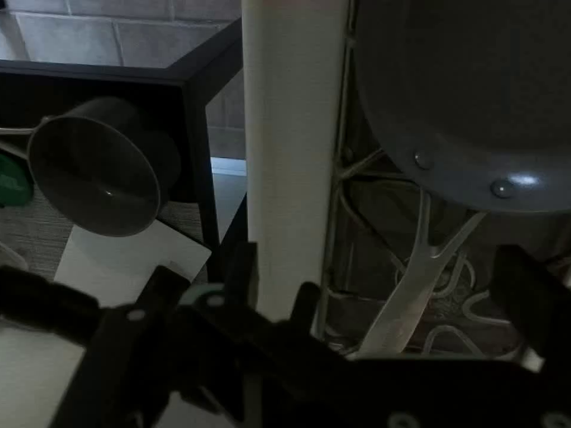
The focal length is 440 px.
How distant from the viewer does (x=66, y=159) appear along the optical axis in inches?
23.18

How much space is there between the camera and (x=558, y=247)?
0.378 metres

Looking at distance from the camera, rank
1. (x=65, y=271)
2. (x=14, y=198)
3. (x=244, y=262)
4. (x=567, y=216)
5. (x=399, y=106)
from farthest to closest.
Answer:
(x=65, y=271)
(x=14, y=198)
(x=567, y=216)
(x=399, y=106)
(x=244, y=262)

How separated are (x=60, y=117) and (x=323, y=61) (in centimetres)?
32.2

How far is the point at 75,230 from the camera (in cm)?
69.1

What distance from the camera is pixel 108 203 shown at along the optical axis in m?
0.607

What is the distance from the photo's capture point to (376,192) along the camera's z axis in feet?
1.212

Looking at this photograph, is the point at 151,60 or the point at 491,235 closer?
the point at 491,235

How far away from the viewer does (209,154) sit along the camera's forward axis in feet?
2.040

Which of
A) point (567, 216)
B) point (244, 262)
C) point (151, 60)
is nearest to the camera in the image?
point (244, 262)

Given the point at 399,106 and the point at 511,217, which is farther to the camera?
the point at 511,217

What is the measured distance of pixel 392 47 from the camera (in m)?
0.254

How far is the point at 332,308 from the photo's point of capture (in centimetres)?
47.5

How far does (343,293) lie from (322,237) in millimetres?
57

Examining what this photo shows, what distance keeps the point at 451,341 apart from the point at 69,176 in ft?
1.686

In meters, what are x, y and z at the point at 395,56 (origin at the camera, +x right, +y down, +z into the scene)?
(0.065, -0.093, 0.257)

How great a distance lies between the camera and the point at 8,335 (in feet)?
2.768

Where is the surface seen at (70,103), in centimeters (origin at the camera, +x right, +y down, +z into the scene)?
(-27.3, -14.0, 56.2)

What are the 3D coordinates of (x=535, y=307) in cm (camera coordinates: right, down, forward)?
(7.6, 2.8, 13.1)

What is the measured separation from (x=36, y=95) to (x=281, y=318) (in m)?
0.421

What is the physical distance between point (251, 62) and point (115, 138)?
0.333m

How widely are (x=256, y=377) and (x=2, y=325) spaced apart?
95.7cm

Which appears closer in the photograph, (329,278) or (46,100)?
(329,278)
